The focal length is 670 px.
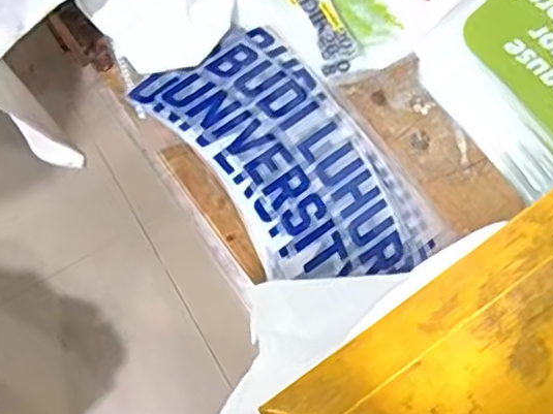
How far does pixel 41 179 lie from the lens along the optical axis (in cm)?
144.5

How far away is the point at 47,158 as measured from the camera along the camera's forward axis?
36.35 inches

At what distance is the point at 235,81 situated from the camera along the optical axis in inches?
28.62

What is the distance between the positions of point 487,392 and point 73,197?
113.5 centimetres

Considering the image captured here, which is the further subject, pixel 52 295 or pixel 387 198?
pixel 52 295

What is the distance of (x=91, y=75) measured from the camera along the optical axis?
4.646 ft

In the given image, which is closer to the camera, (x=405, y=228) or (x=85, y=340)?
(x=405, y=228)

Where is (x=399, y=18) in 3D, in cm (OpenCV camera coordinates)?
(13.9, -21.4, 75.5)

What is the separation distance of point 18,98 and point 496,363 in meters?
0.53

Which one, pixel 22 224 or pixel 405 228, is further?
pixel 22 224

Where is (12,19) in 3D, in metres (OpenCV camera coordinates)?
(-0.256, -0.183, 0.659)

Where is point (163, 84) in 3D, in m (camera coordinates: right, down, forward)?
(-0.122, -0.134, 0.733)

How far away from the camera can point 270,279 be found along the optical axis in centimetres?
67.0

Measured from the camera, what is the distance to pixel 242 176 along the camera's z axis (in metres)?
0.70

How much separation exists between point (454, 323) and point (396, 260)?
20.7 centimetres

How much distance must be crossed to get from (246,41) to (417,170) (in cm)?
23.4

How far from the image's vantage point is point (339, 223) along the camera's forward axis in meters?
0.68

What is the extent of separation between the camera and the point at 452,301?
0.48m

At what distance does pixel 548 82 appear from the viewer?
2.054ft

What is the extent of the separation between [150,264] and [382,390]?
3.382 feet

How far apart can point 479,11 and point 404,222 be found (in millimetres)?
222
